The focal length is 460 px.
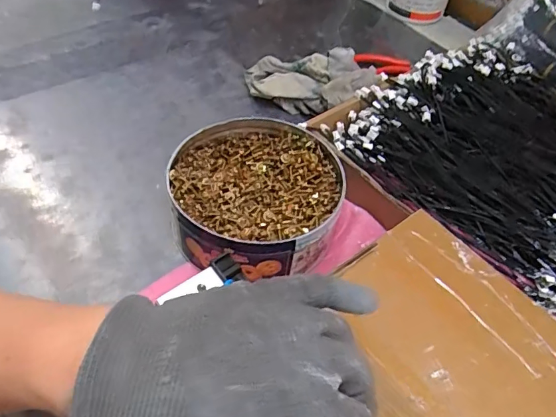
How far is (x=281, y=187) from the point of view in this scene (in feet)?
1.336

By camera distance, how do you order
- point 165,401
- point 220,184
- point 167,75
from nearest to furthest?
point 165,401
point 220,184
point 167,75

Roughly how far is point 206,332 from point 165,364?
2.1cm

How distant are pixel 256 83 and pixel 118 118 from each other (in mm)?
159

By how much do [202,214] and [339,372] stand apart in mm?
215

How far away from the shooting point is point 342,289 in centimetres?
24.1

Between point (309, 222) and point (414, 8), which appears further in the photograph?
point (414, 8)

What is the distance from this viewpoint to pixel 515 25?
0.571 meters

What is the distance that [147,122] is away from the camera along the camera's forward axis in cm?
51.1

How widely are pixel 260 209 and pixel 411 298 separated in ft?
0.464

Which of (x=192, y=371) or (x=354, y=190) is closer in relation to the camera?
(x=192, y=371)

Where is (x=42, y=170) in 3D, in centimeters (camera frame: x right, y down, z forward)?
(-23.0, -3.7, 45.1)

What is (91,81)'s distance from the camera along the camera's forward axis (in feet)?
1.792

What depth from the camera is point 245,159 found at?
0.436 meters

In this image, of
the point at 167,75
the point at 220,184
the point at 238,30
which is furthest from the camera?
the point at 238,30

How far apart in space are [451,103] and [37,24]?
1.769ft

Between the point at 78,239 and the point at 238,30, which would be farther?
the point at 238,30

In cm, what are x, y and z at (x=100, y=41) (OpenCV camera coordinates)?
(-23.0, -21.7, 59.8)

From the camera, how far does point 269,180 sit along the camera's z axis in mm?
412

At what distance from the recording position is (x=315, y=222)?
367 mm

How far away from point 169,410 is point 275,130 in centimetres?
31.2

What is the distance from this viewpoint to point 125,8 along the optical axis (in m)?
0.645

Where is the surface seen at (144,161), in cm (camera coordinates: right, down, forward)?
(-13.6, -4.8, 47.0)
